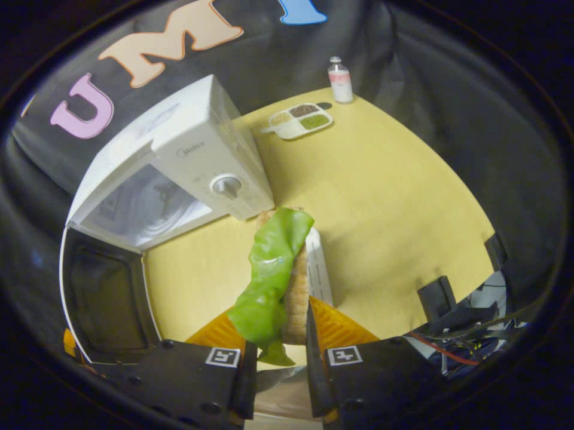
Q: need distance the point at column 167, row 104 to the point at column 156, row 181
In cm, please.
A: About 28.8 cm, straight-line.
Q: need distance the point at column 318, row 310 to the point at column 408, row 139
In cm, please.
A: About 43.7 cm, straight-line.
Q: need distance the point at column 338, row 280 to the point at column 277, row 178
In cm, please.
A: About 25.4 cm, straight-line.
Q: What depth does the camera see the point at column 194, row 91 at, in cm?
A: Maybe 21.2 cm.
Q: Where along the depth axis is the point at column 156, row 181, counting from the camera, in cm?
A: 44.1 cm, roughly.
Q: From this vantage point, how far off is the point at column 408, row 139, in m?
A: Estimated at 0.339 m.
